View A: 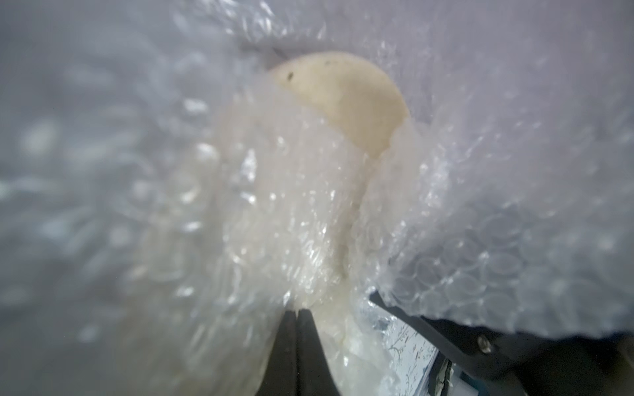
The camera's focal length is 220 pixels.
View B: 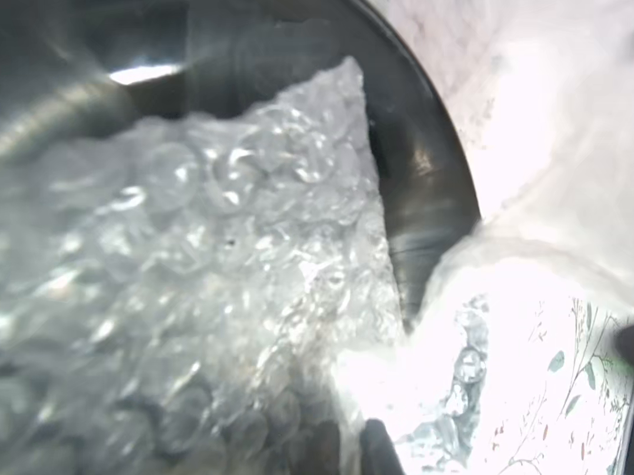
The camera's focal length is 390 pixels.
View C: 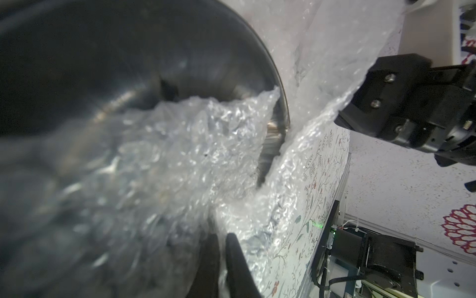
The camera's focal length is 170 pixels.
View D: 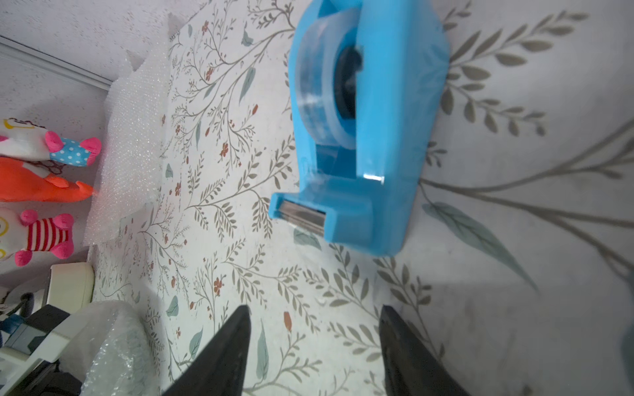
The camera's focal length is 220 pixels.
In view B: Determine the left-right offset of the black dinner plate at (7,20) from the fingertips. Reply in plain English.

My estimate is 5.2 cm left.

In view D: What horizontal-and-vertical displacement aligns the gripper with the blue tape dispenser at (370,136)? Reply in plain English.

The offset is 1.9 cm right and 7.0 cm up.

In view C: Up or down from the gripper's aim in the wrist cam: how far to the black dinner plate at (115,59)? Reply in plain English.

8.8 cm up relative to the gripper axis.

